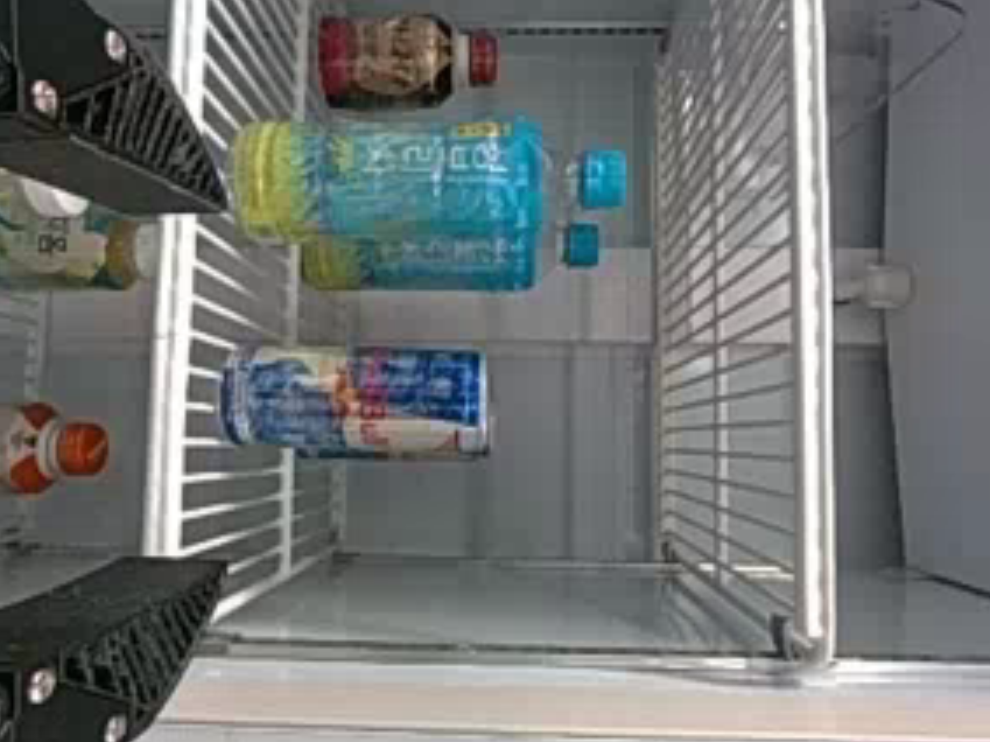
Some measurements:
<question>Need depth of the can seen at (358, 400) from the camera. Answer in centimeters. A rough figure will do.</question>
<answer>38</answer>
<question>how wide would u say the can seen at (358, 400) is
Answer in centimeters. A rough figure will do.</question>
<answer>6</answer>
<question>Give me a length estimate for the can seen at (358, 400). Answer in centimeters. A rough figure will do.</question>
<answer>13</answer>
